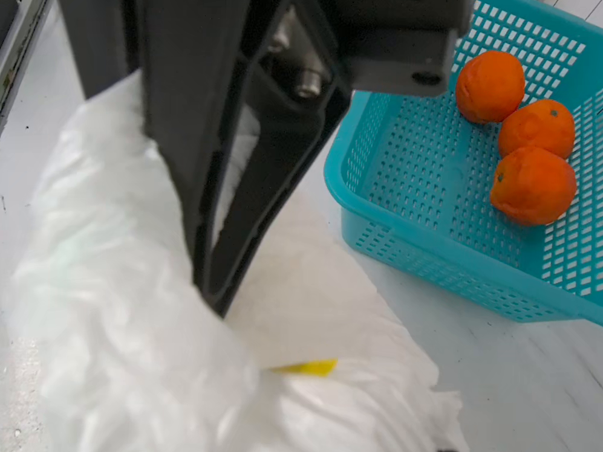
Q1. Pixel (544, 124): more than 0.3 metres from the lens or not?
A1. Yep

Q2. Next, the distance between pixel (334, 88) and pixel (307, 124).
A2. Approximately 0.011 metres

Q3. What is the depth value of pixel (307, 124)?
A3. Approximately 0.109 metres

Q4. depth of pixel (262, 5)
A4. Approximately 0.074 metres

